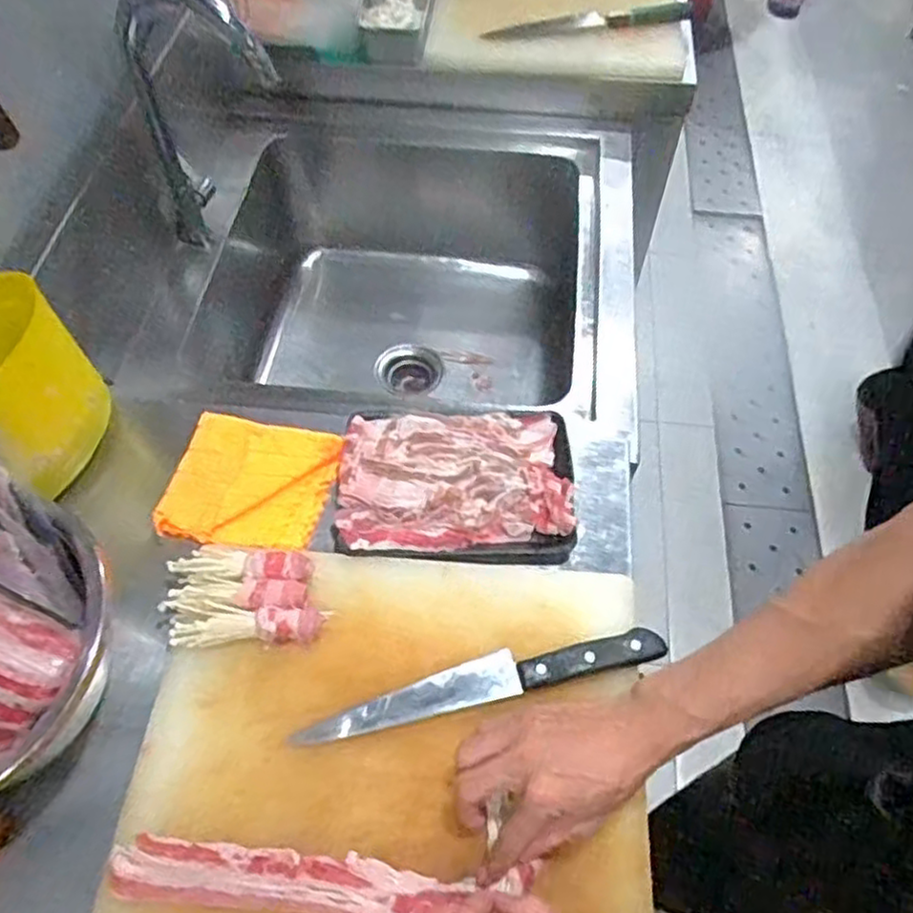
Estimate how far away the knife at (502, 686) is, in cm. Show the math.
Opposite edges: (291, 736), (663, 638)
Real size across the line of sight: about 31.4 cm
Size in the image = sqrt((663 - 291)^2 + (736 - 638)^2) = 385 px
Focal length: about 720 px
Distance from the camera = focal length * real size / size in the image = 720 * 31.4 / 385 = 58.7 cm
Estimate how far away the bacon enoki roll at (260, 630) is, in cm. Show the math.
Opposite edges: (169, 631), (326, 621)
Real size across the line of sight: about 13.3 cm
Size in the image = sqrt((326 - 169)^2 + (631 - 621)^2) = 157 px
Distance from the camera = focal length * real size / size in the image = 720 * 13.3 / 157 = 61.0 cm
